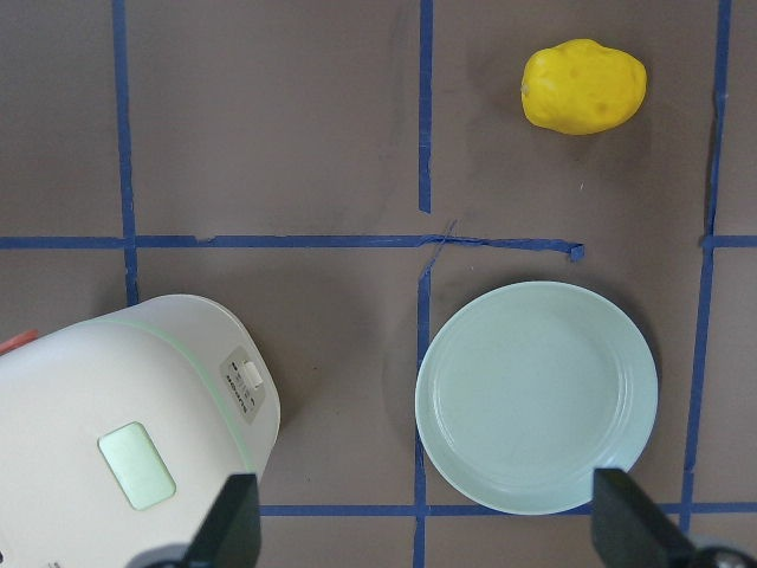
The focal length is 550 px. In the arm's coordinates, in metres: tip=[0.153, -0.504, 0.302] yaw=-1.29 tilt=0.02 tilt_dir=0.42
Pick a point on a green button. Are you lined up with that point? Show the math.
Green button: pixel (127, 449)
Going straight down, the gripper lands at: (397, 325)
Offset right in the image ≈ -0.145 m
Offset up in the image ≈ -0.034 m
Image right, in the arm's axes = (cos(yaw), sin(yaw)) = (cos(-1.29), sin(-1.29)) = (0.277, -0.961)
Image up, in the arm's axes = (-sin(yaw), cos(yaw)) = (0.961, 0.277)
Move = offset right · image right + offset up · image up = -0.145 · (0.277, -0.961) + (-0.034) · (0.961, 0.277) = (-0.073, 0.130) m
Target = tip + move = (0.153, -0.504) + (-0.073, 0.130) = (0.080, -0.374) m
Distance to move = √((-0.073)² + 0.130²) = 0.149 m
Lined up (within 0.02 m)? 0.149 ≥ 0.02, so no
